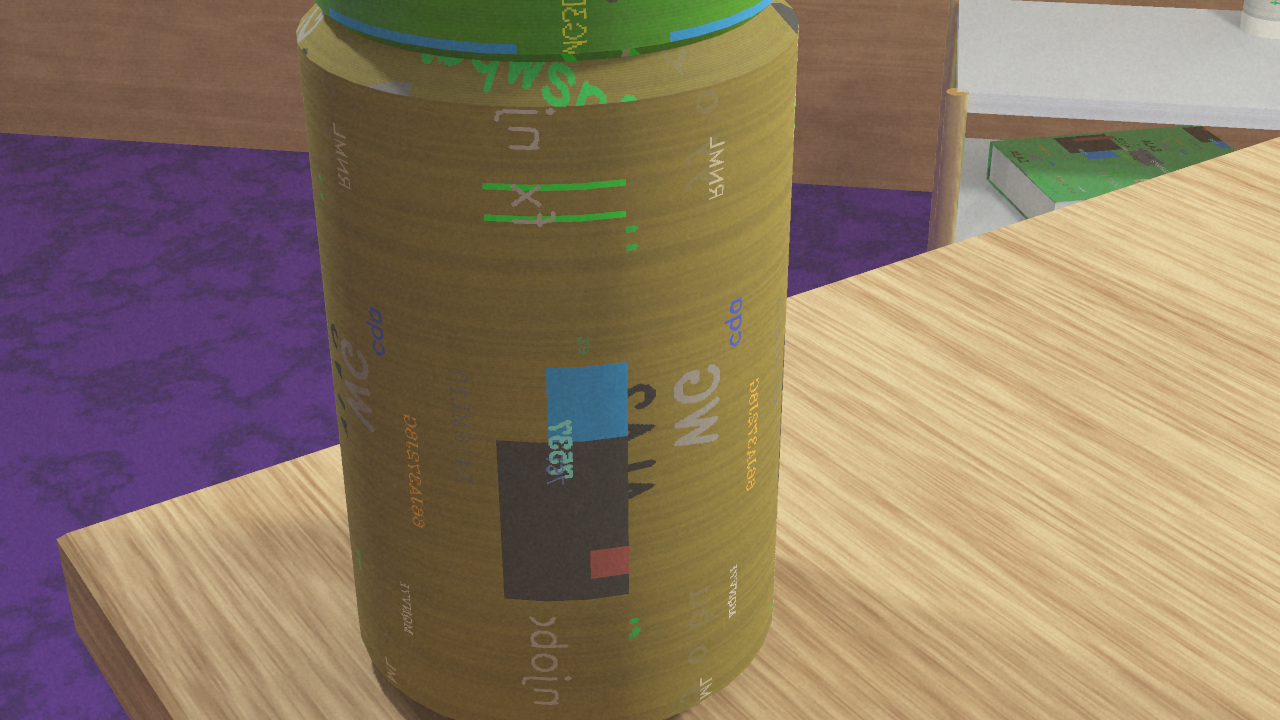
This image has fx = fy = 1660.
Find which of the spot at (649, 3) and the spot at (121, 12) lies farther from the camera. Use a full sentence. Between the spot at (649, 3) and the spot at (121, 12), the object deeper in the scene is the spot at (121, 12).
Tell me how far into the scene the spot at (306, 303) sits, measured from the camera. Use cm. A rough figure will do. Use a full sentence. The distance from the camera to the spot at (306, 303) is 246 cm.
I need to know: is the spot at (184, 173) over 610 cm from the camera? nope
Which lies at the greater depth: the spot at (204, 75) or the spot at (800, 282)? Use a full sentence. Of the spot at (204, 75) and the spot at (800, 282), the more remote from the camera is the spot at (204, 75).
What is the distance between the camera and the spot at (20, 72) (cm)? A rough figure will do. Use a full sentence. Seen from the camera, the spot at (20, 72) lies at a depth of 302 cm.
What distance separates the spot at (306, 303) from the spot at (20, 72) (cm)? A rough figure will do. Use a full sentence. distance from the spot at (306, 303) to the spot at (20, 72) is roughly 95 cm
